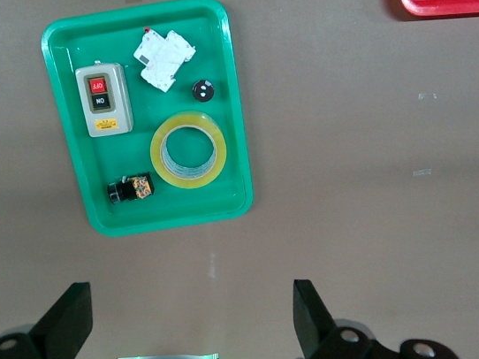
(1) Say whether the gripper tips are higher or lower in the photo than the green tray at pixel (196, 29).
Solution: The gripper tips are lower in the photo.
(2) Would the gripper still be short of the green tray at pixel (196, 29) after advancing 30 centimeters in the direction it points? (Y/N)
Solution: Y
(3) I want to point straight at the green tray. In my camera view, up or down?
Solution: Direction: up.
